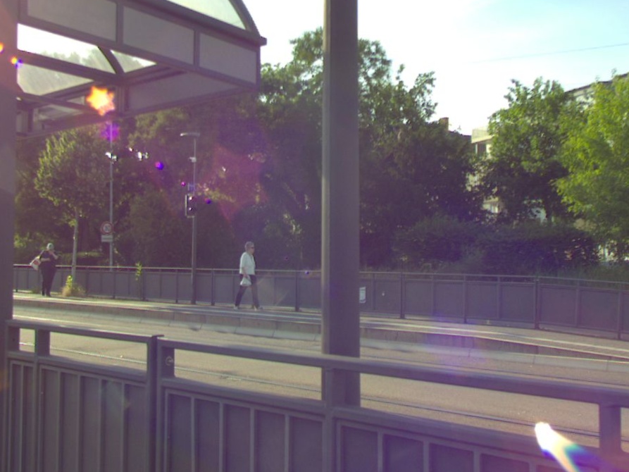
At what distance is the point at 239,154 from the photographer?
2908cm

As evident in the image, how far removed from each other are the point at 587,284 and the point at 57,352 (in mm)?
17313

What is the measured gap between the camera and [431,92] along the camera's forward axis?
43242mm

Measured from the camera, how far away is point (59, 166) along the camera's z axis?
2073 cm

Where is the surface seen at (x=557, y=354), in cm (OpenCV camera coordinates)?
(347, 166, 1048)

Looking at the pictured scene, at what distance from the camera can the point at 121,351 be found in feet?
36.3

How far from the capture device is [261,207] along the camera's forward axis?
31439 mm

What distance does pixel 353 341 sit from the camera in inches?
490

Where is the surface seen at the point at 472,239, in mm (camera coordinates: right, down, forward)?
(6019, 133, 27769)

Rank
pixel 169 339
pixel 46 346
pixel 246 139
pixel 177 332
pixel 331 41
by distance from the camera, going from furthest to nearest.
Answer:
1. pixel 246 139
2. pixel 177 332
3. pixel 169 339
4. pixel 46 346
5. pixel 331 41

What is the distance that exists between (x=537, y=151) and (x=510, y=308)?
20.1m

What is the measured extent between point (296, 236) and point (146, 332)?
19.8 metres

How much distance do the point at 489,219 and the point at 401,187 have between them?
4217 millimetres

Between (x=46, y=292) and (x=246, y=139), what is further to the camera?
(x=246, y=139)

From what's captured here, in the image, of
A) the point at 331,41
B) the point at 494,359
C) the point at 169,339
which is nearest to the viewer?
the point at 331,41

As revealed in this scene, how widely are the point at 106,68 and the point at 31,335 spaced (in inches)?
391

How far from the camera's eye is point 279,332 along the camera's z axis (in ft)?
44.5

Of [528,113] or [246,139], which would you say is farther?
[528,113]

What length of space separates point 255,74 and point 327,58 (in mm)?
2554

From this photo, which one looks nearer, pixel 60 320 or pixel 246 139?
pixel 60 320

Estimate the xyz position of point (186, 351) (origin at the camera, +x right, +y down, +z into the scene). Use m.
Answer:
(-2.15, 1.87, 11.61)

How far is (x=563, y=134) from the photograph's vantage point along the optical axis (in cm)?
3099

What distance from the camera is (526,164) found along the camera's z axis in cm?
2964
